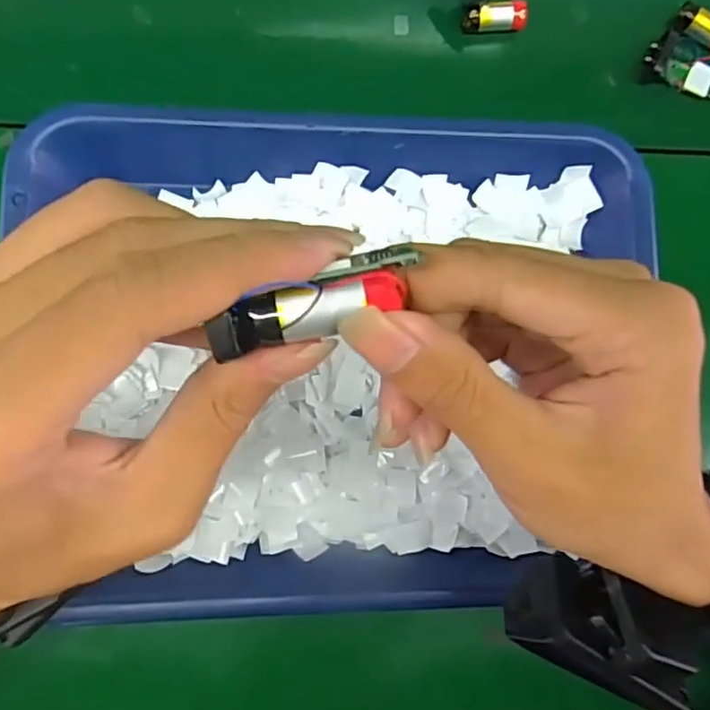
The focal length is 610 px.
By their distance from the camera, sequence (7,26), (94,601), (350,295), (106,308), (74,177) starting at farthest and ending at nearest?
1. (7,26)
2. (74,177)
3. (94,601)
4. (350,295)
5. (106,308)

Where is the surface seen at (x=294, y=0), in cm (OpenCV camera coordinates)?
(-5.6, -32.9, 56.0)

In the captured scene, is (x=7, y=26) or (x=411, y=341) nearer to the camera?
(x=411, y=341)

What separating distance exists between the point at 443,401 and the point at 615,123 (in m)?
0.400

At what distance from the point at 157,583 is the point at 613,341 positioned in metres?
0.246

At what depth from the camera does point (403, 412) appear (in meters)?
0.160

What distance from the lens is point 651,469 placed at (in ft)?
0.523

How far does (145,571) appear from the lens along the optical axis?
0.302 m

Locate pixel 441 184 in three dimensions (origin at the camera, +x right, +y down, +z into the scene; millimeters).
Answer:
(50, -98, 348)

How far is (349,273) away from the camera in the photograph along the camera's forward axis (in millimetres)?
139

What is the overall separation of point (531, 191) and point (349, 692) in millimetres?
304

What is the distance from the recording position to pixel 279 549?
316mm

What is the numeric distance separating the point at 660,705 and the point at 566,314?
16.5 cm

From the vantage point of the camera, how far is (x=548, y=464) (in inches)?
6.01

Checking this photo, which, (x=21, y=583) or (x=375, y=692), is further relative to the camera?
(x=375, y=692)

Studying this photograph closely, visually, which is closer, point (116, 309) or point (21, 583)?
point (116, 309)

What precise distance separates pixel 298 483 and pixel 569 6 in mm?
429

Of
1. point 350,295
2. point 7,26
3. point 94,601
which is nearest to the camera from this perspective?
point 350,295

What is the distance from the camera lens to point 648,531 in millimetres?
166

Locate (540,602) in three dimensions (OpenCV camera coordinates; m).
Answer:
(0.066, 0.088, 0.219)

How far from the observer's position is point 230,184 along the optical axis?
338 millimetres

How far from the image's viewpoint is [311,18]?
0.569m
